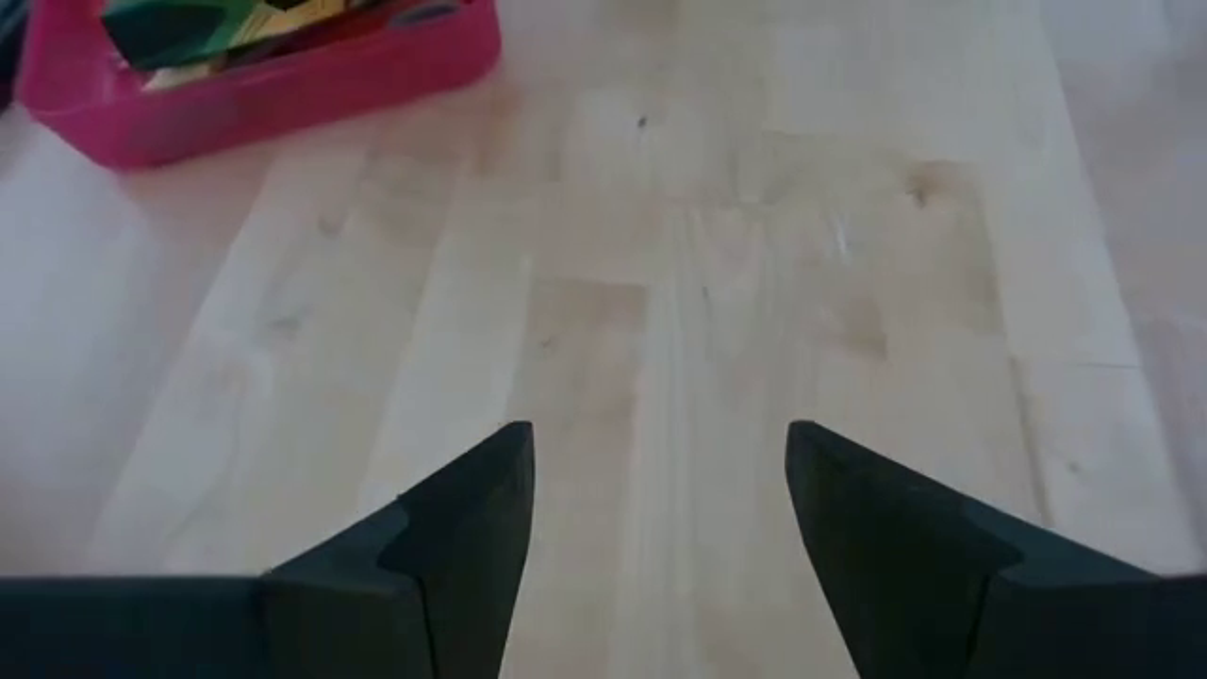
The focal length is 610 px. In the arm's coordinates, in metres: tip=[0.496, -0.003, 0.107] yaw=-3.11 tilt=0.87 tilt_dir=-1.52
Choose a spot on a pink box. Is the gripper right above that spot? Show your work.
Pink box: at (136, 129)
Where the gripper would land: (650, 564)
Gap right in the picture ≈ -0.226 m
Gap up in the picture ≈ 0.183 m
Picture right, in the arm's axes = (cos(yaw), sin(yaw)) = (cos(-3.11), sin(-3.11)) = (-1.000, -0.032)
Picture up, in the arm's axes = (-sin(yaw), cos(yaw)) = (0.032, -1.000)
Move = gap right × picture right + gap up × picture up = -0.226 × (-1.000, -0.032) + 0.183 × (0.032, -1.000) = (0.232, -0.176) m
Goal = tip + move = (0.496, -0.003) + (0.232, -0.176) = (0.728, -0.179) m
Length of the move = √(0.232² + (-0.176)²) = 0.291 m
Lined up (within 0.02 m)? 0.291 ≥ 0.02, so no
